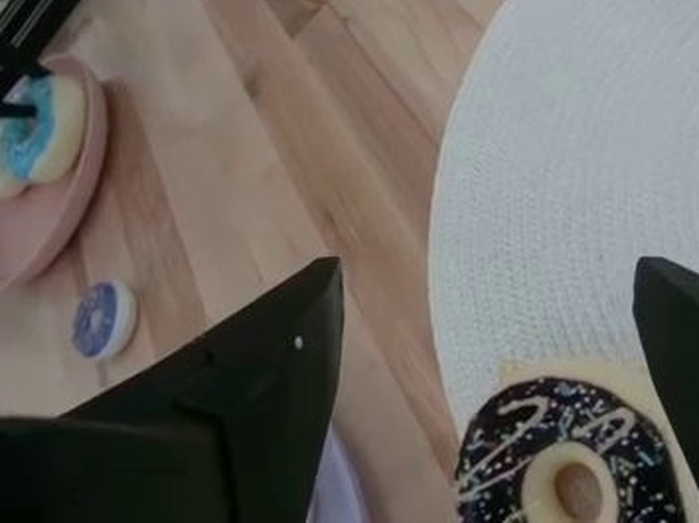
Which way, and how far, should the hand shift sideways to be centered on the chocolate donut @ (555, 423)?
a) 2.9 cm to the right
b) 2.9 cm to the left
Answer: a)
Along the approach direction, how far must the gripper still advance to reach the chocolate donut @ (555, 423)?
a) 6.6 cm
b) 3.7 cm
Answer: a)
